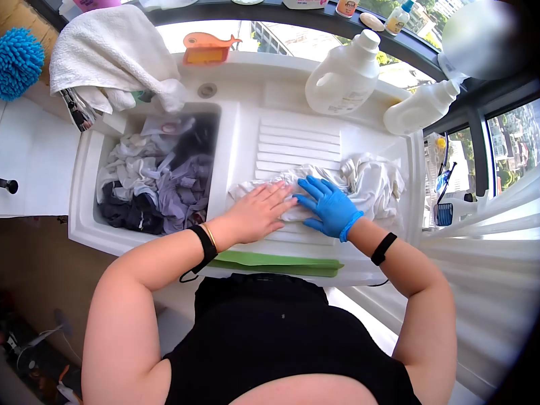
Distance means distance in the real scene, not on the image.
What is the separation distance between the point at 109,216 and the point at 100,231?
6.4 cm

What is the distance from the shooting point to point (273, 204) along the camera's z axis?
46.0cm

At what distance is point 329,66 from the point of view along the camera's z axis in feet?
1.228

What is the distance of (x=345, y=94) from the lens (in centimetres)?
43.1

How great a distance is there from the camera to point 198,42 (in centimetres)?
40.3

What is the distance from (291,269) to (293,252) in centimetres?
5.0

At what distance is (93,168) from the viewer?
51.2 cm

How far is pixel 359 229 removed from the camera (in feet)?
1.397

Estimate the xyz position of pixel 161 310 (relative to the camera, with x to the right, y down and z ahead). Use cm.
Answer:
(-72.2, 76.0, 114.5)

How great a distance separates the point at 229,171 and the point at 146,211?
304mm

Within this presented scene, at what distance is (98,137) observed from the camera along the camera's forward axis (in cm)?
51.1

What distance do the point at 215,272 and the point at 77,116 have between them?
500 millimetres

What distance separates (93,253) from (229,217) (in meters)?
1.745

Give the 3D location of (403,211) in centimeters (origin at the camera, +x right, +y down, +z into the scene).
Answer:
(43.6, 3.2, 57.1)

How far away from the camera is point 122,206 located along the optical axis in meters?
0.542

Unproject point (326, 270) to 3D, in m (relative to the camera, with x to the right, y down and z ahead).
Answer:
(0.155, 0.181, 0.520)

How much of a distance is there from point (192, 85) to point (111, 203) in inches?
18.43

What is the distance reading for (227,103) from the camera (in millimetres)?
525
